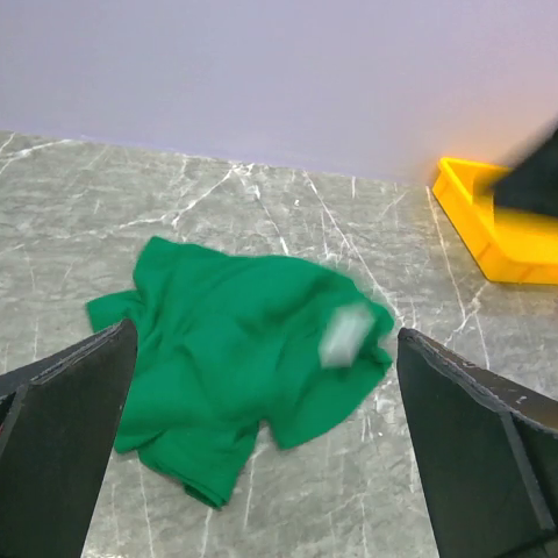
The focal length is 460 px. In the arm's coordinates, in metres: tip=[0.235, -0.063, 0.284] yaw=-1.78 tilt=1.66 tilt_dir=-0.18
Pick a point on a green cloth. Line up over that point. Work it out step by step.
Green cloth: pixel (231, 326)
Where the gripper would land: (170, 552)
Offset right in the picture: about 0.024 m
Offset up in the picture: about 0.211 m
Picture right, in the arm's axes = (cos(yaw), sin(yaw)) = (cos(-1.78), sin(-1.78)) = (-0.208, -0.978)
Picture up, in the arm's axes = (-sin(yaw), cos(yaw)) = (0.978, -0.208)
Move = offset right * picture right + offset up * picture up = 0.024 * (-0.208, -0.978) + 0.211 * (0.978, -0.208) = (0.201, -0.067) m
New position = tip + move = (0.235, -0.063) + (0.201, -0.067) = (0.436, -0.130) m
Length of the move = sqrt(0.201^2 + (-0.067)^2) = 0.212 m
Already lined up (within 0.02 m)? 0.212 >= 0.02, so no
